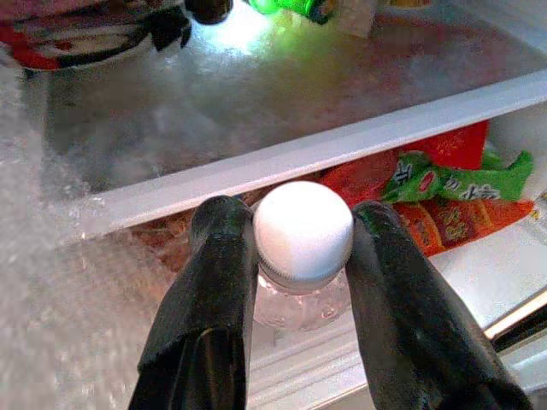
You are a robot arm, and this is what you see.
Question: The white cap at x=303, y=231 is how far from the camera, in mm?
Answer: It's about 87 mm away.

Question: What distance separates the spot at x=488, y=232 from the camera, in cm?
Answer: It's 47.3 cm away.

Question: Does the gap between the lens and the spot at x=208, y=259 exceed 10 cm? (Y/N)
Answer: N

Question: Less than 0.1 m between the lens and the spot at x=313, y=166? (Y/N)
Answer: N

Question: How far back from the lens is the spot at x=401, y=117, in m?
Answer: The camera is 0.317 m from the spot at x=401, y=117.

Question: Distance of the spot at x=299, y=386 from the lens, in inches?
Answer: 24.6 in from the camera.

